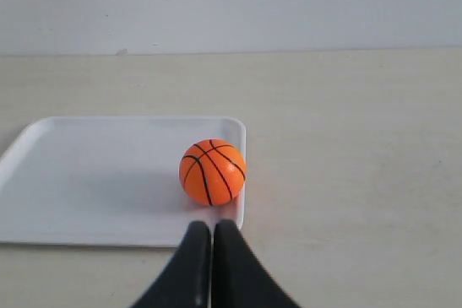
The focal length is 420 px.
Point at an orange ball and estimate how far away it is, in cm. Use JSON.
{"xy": [212, 173], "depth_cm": 34.9}
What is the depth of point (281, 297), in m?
0.08
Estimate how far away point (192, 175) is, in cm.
35.5
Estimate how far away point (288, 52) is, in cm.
64.4
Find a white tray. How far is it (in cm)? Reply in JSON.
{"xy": [73, 175], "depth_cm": 43.8}
